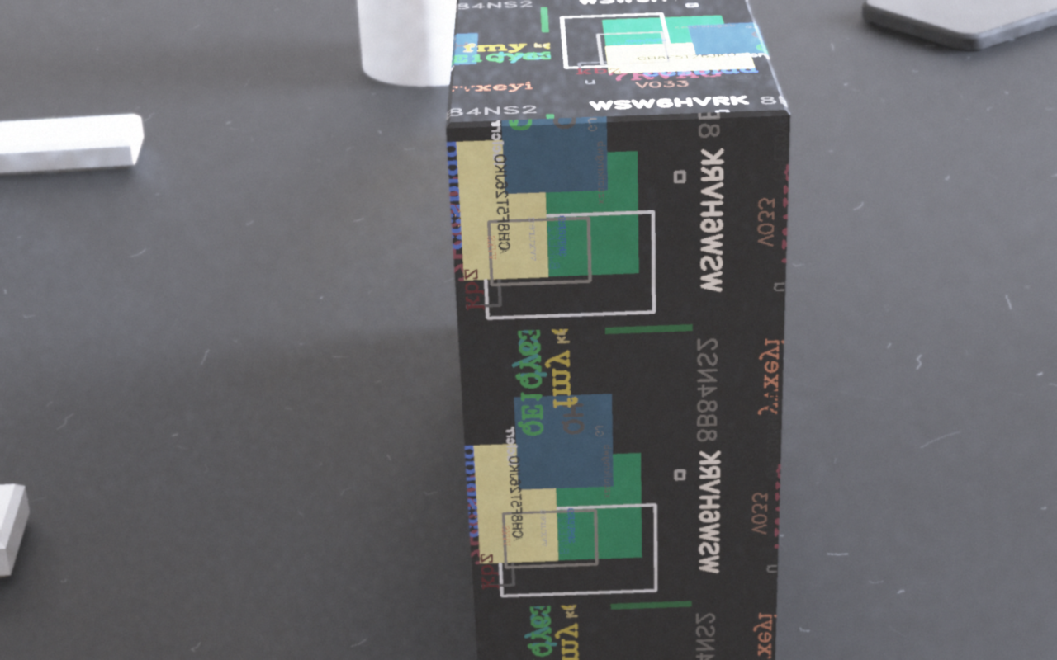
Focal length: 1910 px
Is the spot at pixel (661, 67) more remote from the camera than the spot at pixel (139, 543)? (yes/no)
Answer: no
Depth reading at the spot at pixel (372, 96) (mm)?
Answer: 798
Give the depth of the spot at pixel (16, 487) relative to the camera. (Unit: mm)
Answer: 506
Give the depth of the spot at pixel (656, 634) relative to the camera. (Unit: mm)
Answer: 385
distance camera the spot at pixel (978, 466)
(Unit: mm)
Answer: 519
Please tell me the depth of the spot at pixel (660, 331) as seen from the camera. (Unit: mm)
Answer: 353
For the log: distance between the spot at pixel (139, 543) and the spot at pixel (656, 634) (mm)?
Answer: 172
